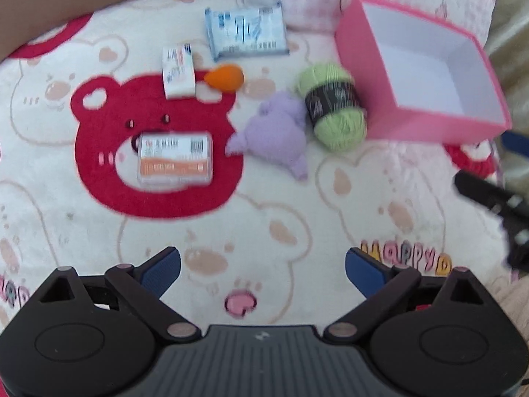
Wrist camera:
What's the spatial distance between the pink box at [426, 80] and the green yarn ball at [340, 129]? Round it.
11in
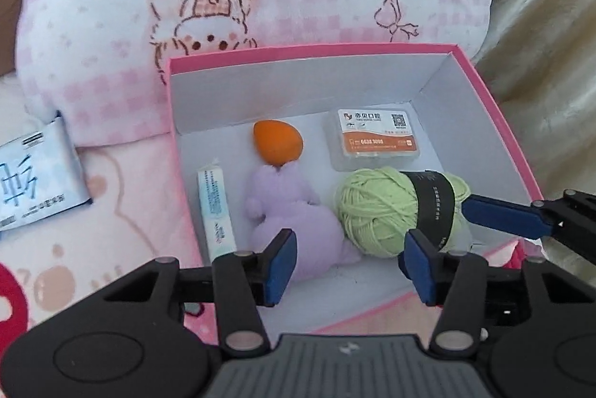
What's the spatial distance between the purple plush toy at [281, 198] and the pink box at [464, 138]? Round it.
8in
